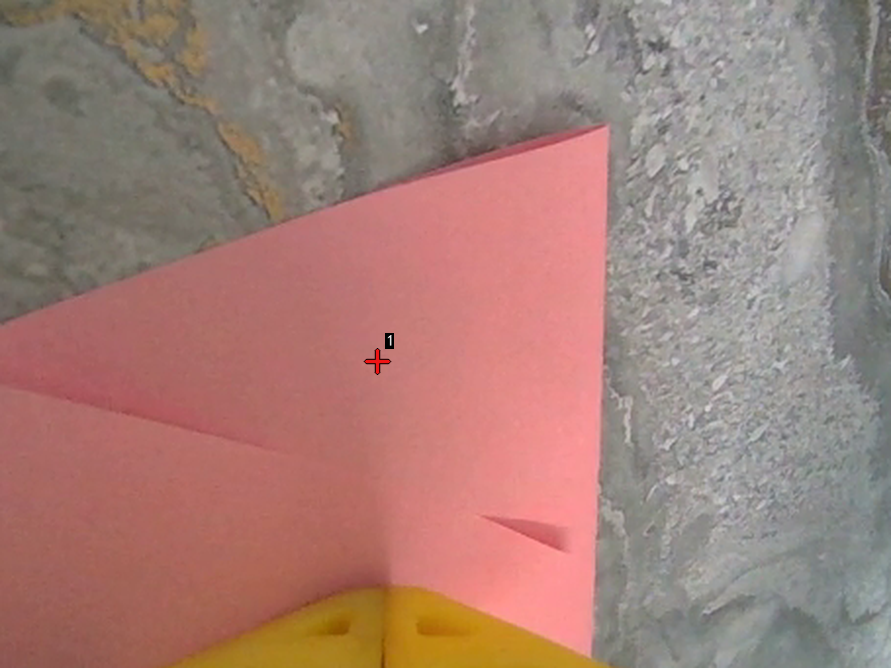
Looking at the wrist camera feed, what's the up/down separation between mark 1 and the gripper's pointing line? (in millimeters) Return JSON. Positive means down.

{"down_mm": -36}

